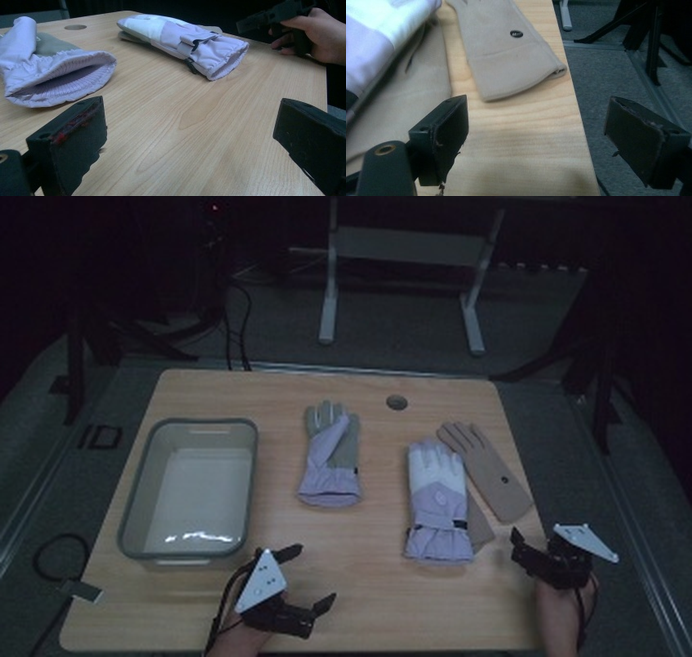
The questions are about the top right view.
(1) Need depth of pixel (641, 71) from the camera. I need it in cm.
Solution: 109.4 centimeters.
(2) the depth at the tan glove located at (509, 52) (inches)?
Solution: 8.2 inches.
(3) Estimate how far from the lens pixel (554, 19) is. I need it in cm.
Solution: 25.9 centimeters.
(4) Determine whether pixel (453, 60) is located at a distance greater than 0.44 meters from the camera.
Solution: No.
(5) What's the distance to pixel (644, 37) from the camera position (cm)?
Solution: 111.4 centimeters.
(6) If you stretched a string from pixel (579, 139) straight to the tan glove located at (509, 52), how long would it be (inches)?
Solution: 4.9 inches.
